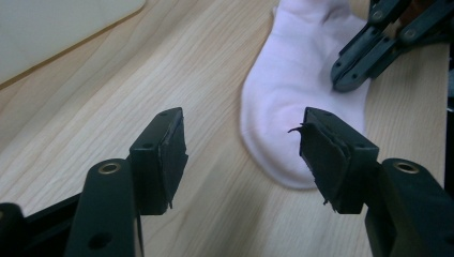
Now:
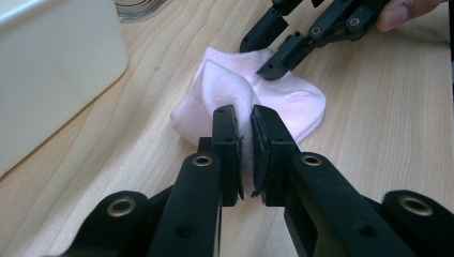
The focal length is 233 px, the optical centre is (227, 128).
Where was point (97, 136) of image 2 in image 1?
[114, 52]
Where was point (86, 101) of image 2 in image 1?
[107, 22]
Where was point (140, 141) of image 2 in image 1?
[152, 59]
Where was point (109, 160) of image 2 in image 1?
[123, 70]
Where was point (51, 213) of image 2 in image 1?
[68, 102]
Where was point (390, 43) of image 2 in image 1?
hidden
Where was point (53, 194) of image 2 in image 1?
[71, 89]
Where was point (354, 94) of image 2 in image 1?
hidden
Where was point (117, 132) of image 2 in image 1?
[132, 50]
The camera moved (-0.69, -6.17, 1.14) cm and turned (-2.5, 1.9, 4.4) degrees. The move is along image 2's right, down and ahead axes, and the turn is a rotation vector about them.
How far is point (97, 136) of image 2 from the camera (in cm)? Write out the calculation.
In image 1: (114, 52)
Lens distortion: small
Corrected for the turn = (114, 52) rotated by (2.5, -1.9, -4.4) degrees = (96, 49)
Parallax in y = 49 - 136 = -87 px
Pixels from centre = 49 - 128 = -79 px
Depth = (focal length * move down - pixels from centre * move ahead) / parallax = (233 * (-6.17) - (-79) * 1.14) / (-87) = (-1437.61 - (-90.06)) / (-87) = -1347.55 / (-87) = 15.5 cm
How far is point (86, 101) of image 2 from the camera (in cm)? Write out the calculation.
In image 1: (107, 22)
Lens distortion: small
Corrected for the turn = (107, 22) rotated by (2.5, -1.9, -4.4) degrees = (86, 18)
Parallax in y = 18 - 101 = -83 px
Pixels from centre = 18 - 128 = -110 px
Depth = (focal length * move down - pixels from centre * move ahead) / parallax = (233 * (-6.17) - (-110) * 1.14) / (-83) = (-1437.61 - (-125.4)) / (-83) = -1312.21 / (-83) = 15.8 cm
